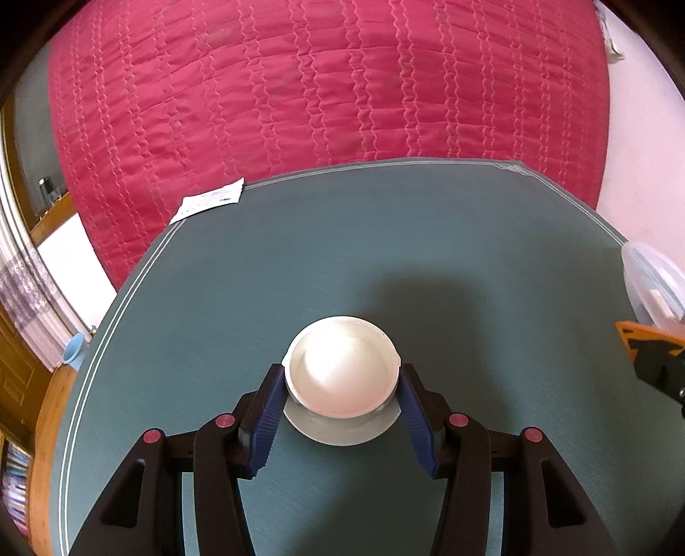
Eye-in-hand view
Which lies at a shorter distance from the camera: the spot at pixel [412, 264] or the spot at pixel [497, 162]?
Answer: spot at pixel [412, 264]
Estimate the distance from the camera to the spot at pixel [401, 252]. (in inches) A rough figure will do. Leave out the unit.
Answer: 10
How far apart are the spot at pixel [412, 264] and the spot at pixel [430, 335] in real space, point to point (inches)? A rough figure will do. Leave out the unit.
Answer: 3
Distance of the spot at pixel [430, 335] from the lens (inches)? A rough figure will do. Leave out the unit.
Answer: 7
